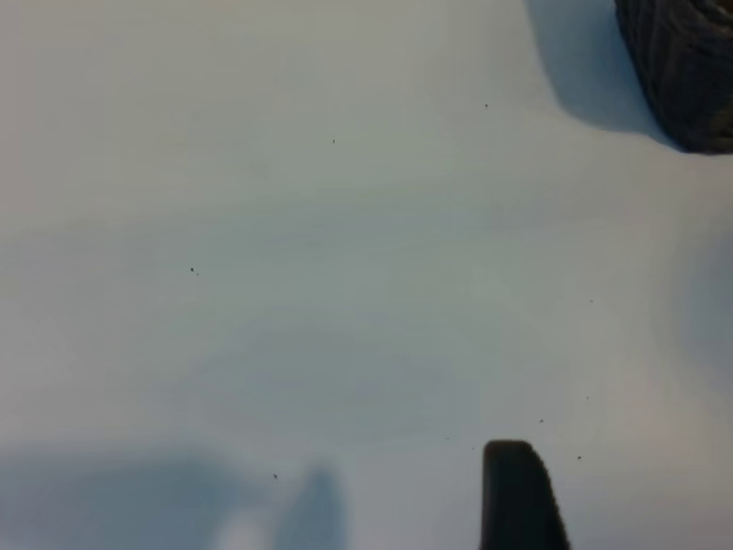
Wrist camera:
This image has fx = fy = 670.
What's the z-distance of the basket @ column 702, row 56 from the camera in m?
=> 0.240 meters
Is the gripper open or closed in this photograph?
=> This cannot be determined, as too little of the gripper is visible.
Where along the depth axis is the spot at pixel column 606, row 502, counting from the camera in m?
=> 0.224 meters
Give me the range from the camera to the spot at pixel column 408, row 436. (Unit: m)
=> 0.230 meters
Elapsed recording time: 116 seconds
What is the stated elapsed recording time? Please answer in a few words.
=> 116 seconds
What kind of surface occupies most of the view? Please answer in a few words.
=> A pale, speckled, smooth surface
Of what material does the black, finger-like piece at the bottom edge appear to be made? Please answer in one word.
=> Plastic
